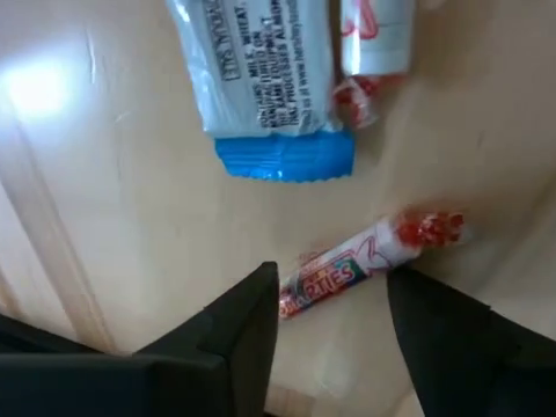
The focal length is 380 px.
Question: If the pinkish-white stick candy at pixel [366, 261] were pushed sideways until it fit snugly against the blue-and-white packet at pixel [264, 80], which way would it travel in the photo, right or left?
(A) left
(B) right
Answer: A

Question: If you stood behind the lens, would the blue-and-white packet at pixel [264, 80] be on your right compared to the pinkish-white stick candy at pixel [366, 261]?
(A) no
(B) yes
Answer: A

